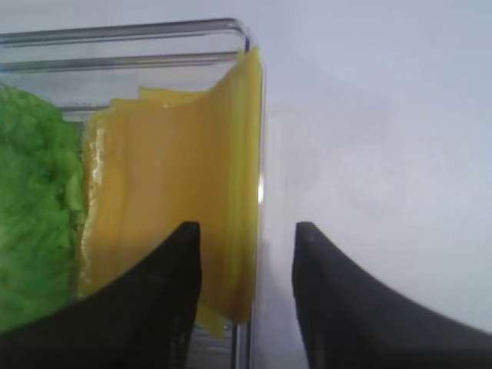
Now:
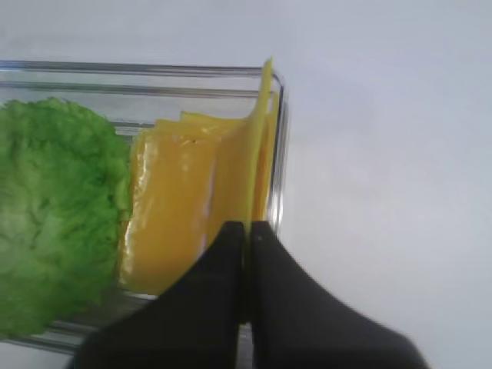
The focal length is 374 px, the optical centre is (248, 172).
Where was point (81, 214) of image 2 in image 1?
[27, 219]
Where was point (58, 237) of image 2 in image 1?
[3, 248]
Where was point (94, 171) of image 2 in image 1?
[40, 166]
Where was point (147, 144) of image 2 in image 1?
[99, 129]
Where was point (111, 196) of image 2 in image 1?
[60, 195]
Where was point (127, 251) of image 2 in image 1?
[84, 260]
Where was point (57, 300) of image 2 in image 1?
[3, 326]
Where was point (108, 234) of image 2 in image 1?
[60, 242]
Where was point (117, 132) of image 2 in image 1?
[65, 118]
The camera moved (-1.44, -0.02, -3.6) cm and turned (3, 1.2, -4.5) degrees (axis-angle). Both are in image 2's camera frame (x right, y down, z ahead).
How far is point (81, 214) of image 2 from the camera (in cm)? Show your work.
In image 1: (27, 219)
Lens distortion: small
With the camera's turn undone = (27, 219) rotated by (-3, -1.2, 4.5) degrees = (11, 222)
Shift in x = 11 - 81 = -70 px
Pixels from centre = 11 - 248 = -237 px
Depth = (focal length * move right - pixels from centre * move ahead) / shift = (374 * (-1.44) - (-237) * (-3.6)) / (-70) = (-538.56 - 853.2) / (-70) = -1391.76 / (-70) = 19.9 cm
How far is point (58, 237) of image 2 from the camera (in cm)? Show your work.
In image 1: (3, 248)
Lens distortion: small
With the camera's turn undone = (3, 248) rotated by (-3, -1.2, 4.5) degrees = (-17, 249)
Shift in x = -17 - 58 = -75 px
Pixels from centre = -17 - 248 = -265 px
Depth = (focal length * move right - pixels from centre * move ahead) / shift = (374 * (-1.44) - (-265) * (-3.6)) / (-75) = (-538.56 - 954) / (-75) = -1492.56 / (-75) = 19.9 cm
